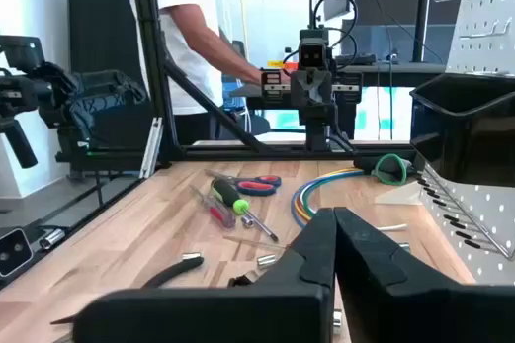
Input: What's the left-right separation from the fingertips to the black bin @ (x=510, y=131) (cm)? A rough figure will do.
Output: right: 10
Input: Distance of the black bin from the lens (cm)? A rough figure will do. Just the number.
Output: 18
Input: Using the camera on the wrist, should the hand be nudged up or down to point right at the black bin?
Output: up
